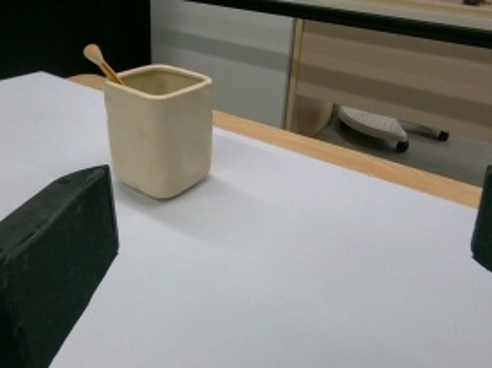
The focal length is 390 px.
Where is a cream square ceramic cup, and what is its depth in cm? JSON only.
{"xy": [160, 107], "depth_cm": 31.6}
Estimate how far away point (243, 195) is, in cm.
38.8
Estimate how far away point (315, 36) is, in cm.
148.2
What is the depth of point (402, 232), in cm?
35.1
